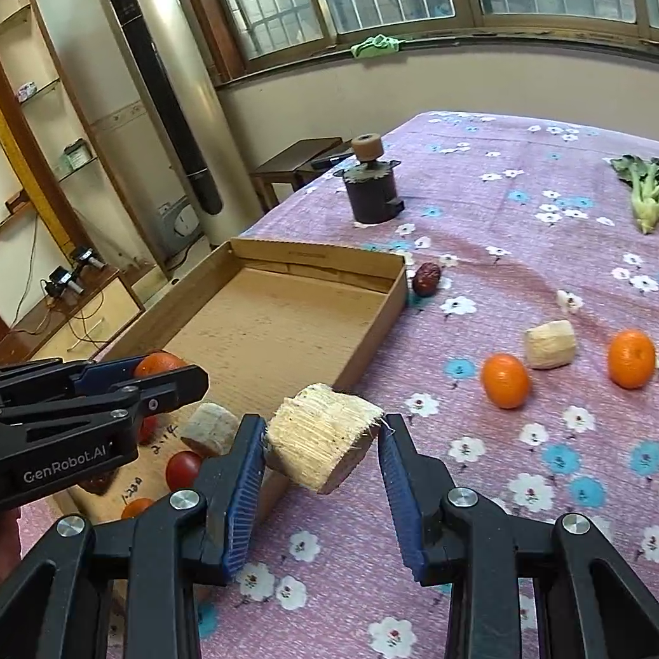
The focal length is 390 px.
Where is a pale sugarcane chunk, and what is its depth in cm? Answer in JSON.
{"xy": [324, 441], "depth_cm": 10.5}
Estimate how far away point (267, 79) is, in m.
1.630
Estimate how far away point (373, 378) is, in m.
0.270
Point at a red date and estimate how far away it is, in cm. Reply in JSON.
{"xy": [427, 278], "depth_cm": 30.7}
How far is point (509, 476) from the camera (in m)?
0.188
